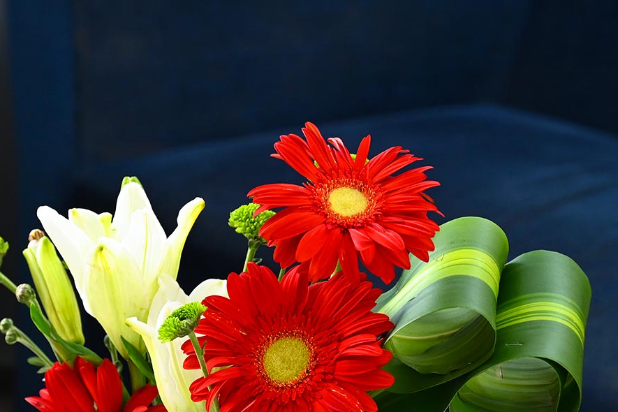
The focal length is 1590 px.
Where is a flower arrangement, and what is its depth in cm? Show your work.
Pixel: (283, 331)
Edge pixels: (7, 340), (586, 299)
Size in pixels = sqrt((586 - 7)^2 + (340 - 299)^2) = 580 px
Real size ≈ 30.8 cm
Depth = focal length * real size / size in pixels = 1590 * 30.8 / 580 = 84.4 cm
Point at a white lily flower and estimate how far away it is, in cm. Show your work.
Pixel: (119, 255)
Edge pixels: (100, 323), (139, 183)
Size in pixels = sqrt((139 - 100)^2 + (323 - 183)^2) = 145 px
Real size ≈ 8.0 cm
Depth = focal length * real size / size in pixels = 1590 * 8.0 / 145 = 87.7 cm
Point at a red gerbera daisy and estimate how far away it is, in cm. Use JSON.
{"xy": [290, 365], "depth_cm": 78.8}
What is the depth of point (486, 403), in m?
0.890
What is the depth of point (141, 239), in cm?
87.2
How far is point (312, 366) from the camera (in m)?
0.789
